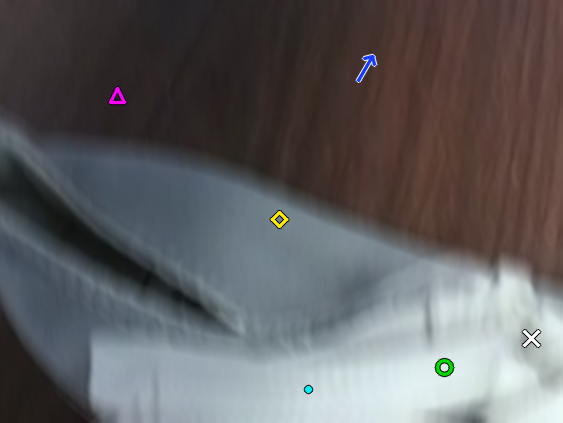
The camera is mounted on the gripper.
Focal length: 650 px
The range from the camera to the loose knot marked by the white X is 91 millimetres.
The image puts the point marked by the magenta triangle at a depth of 199 millimetres.
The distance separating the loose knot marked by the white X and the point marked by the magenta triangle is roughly 151 millimetres.
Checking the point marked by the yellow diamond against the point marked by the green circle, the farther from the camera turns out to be the point marked by the yellow diamond.
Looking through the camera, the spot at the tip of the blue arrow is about 190 millimetres away.
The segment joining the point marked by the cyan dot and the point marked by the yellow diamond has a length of 61 millimetres.
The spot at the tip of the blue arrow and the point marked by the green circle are 129 millimetres apart.
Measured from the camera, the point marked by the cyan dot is 76 millimetres away.
